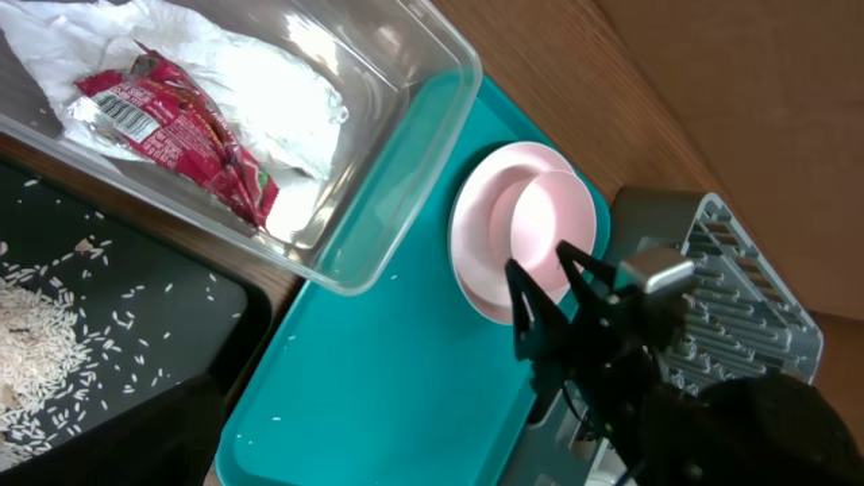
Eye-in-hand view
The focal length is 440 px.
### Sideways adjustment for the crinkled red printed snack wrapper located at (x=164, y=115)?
6.0 in left

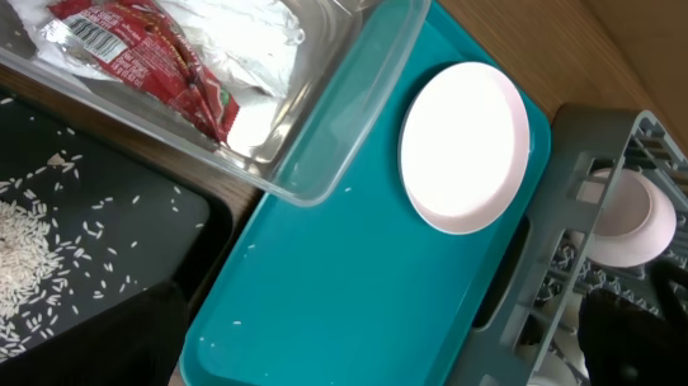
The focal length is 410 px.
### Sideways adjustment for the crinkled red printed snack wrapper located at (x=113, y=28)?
6.3 in left

